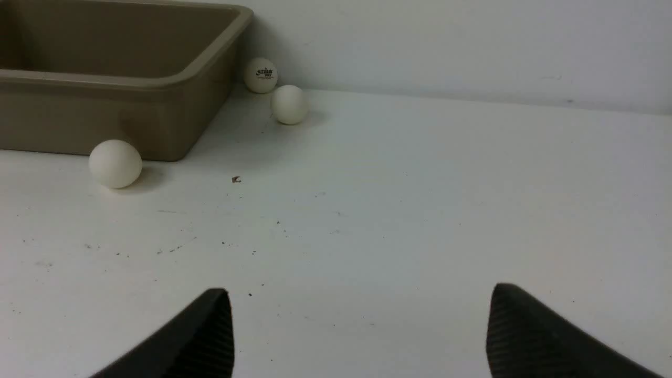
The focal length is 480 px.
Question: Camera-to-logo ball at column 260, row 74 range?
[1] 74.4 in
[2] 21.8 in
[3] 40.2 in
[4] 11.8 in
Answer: [2]

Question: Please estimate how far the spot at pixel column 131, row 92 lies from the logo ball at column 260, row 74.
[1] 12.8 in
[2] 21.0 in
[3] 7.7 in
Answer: [3]

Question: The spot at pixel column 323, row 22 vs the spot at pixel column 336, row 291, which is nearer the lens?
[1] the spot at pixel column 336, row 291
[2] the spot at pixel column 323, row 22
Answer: [1]

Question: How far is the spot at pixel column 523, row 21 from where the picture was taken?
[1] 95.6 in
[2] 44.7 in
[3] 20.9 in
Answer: [3]

